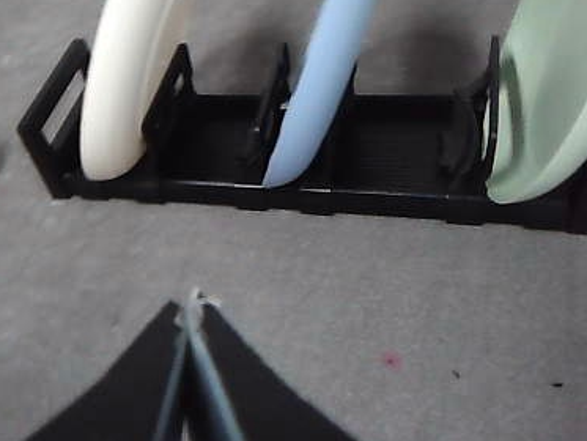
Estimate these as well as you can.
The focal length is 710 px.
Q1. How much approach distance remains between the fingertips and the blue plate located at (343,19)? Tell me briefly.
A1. About 27.8 centimetres along the axis.

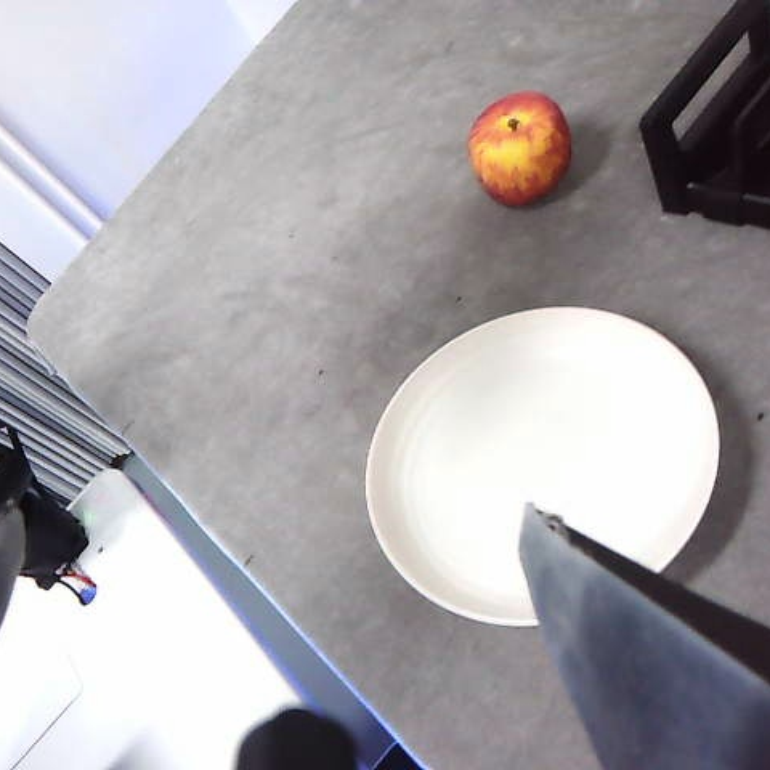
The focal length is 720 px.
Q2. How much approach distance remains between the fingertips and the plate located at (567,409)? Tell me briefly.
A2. About 29.0 centimetres along the axis.

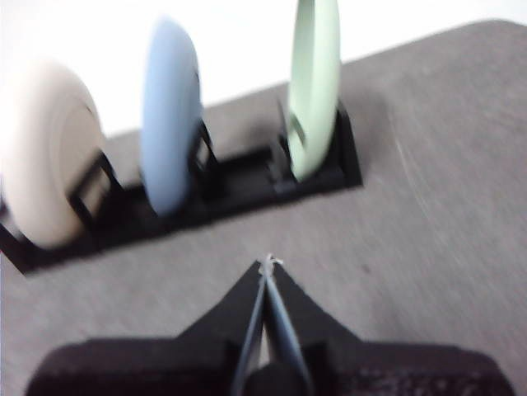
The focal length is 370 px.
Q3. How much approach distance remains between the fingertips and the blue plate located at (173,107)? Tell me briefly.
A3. About 21.6 centimetres along the axis.

